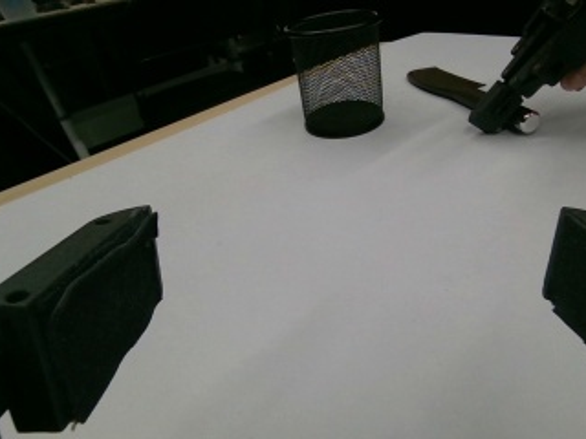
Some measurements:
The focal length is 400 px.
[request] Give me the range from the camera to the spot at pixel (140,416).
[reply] Approximately 18.3 cm
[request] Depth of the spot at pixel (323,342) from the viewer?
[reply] Approximately 19.6 cm
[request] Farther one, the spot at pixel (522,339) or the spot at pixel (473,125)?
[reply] The spot at pixel (473,125)
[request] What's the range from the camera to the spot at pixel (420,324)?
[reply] Approximately 19.4 cm
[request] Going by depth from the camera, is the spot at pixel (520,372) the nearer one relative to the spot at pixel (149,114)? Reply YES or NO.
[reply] YES
